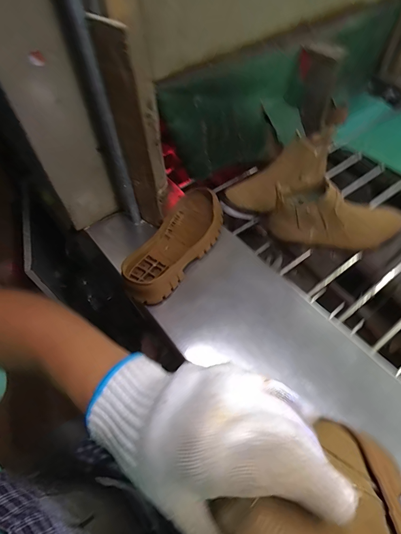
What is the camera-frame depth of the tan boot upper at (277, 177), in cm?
70.7
